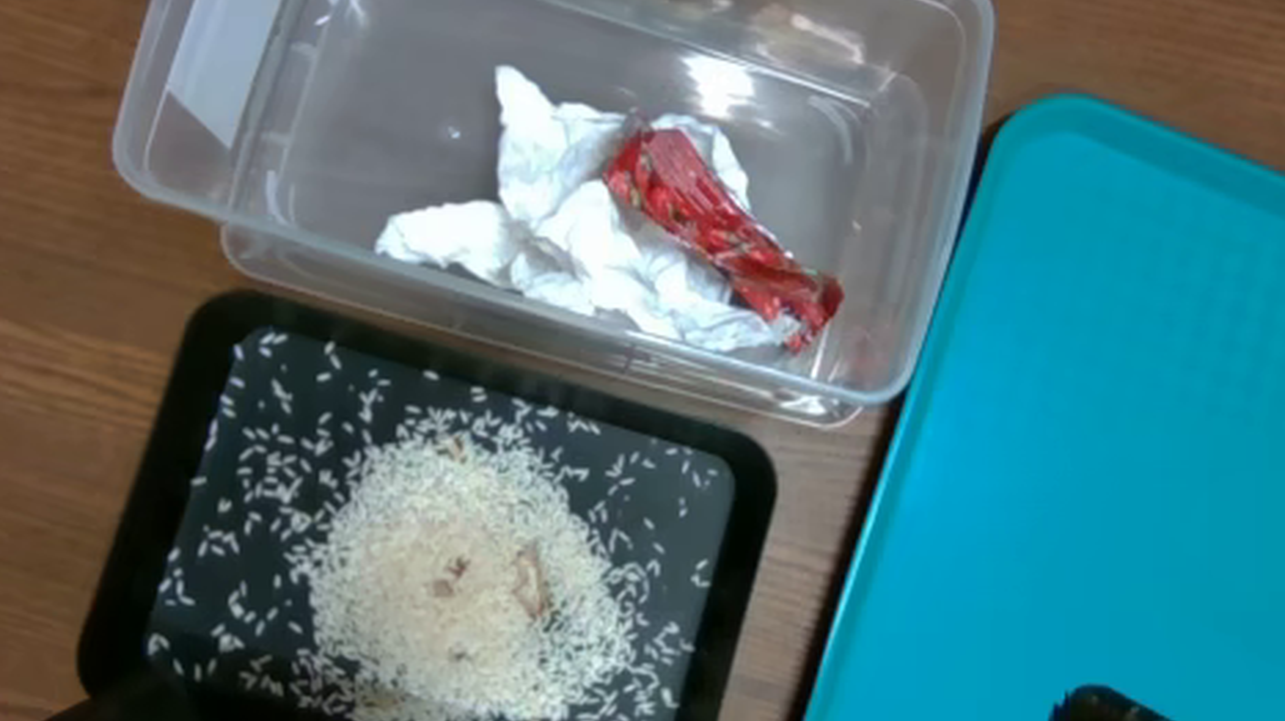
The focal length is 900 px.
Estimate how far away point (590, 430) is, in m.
0.43
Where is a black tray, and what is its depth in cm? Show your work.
Location: (689, 513)
Endpoints: (135, 485), (729, 659)
Size in the image = √((729 - 135)² + (659 - 485)²) = 619 px
True size ≈ 28.7 cm
Depth = focal length · true size / size in the image = 900 · 28.7 / 619 = 41.7 cm
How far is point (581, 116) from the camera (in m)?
0.42
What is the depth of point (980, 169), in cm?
46.4
